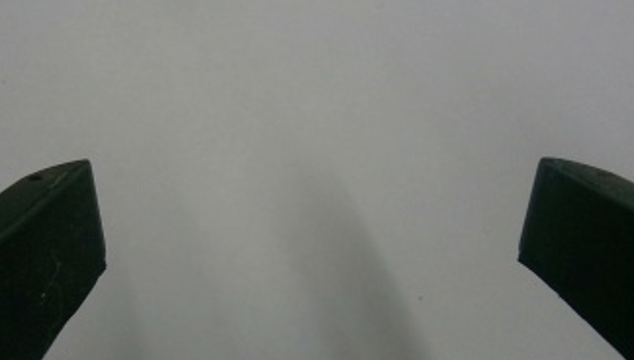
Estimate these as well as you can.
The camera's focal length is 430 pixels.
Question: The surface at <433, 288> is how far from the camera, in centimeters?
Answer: Approximately 16.2 centimeters

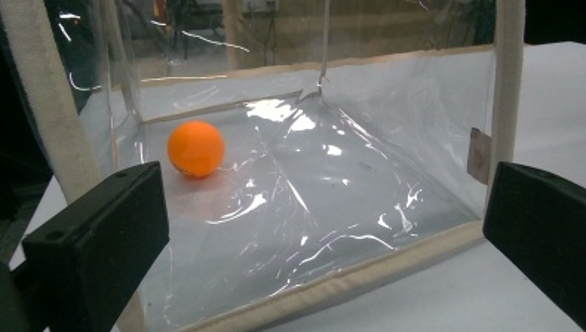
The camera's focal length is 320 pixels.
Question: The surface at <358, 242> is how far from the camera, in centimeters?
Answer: Approximately 19.4 centimeters

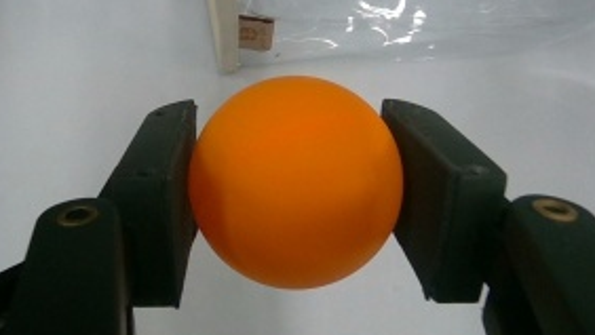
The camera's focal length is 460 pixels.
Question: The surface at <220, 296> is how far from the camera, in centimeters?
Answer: Approximately 26.3 centimeters

